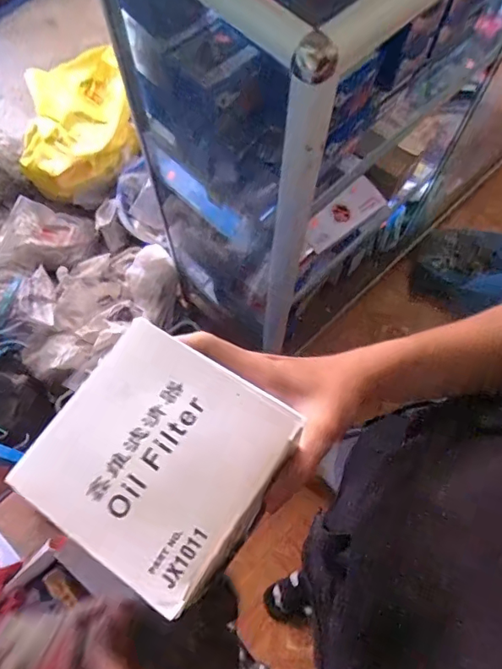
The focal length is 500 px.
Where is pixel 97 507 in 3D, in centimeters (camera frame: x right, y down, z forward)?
(-7.6, 8.6, 24.8)

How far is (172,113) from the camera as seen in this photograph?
2.707 ft

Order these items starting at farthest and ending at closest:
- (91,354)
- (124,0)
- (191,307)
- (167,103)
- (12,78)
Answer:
(12,78) > (191,307) > (91,354) > (167,103) > (124,0)

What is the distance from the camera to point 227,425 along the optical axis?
25.9 cm

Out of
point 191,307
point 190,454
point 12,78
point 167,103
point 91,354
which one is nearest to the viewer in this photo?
point 190,454

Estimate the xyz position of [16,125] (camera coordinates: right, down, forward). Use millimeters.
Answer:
(-977, -871, 2072)

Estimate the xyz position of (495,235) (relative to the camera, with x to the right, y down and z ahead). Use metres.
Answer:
(0.836, -0.339, 1.700)

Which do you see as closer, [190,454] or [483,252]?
[190,454]

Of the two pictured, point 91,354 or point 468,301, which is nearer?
point 91,354

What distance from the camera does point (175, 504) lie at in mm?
247

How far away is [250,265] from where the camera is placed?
1150mm

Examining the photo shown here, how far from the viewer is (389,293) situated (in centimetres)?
165.0

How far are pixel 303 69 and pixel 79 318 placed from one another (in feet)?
3.529

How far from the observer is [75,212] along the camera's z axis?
162.3 cm

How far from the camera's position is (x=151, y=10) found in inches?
26.18

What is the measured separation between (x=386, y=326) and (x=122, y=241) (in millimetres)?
897

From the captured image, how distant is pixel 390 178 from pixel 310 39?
2.626 feet

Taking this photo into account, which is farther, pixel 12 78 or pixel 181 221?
pixel 12 78

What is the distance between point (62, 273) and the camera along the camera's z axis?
145.4 cm

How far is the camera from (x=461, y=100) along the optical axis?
1.317m

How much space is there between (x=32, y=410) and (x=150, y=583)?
124.0 centimetres

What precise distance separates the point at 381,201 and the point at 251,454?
106.0cm

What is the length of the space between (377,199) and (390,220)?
42.2cm
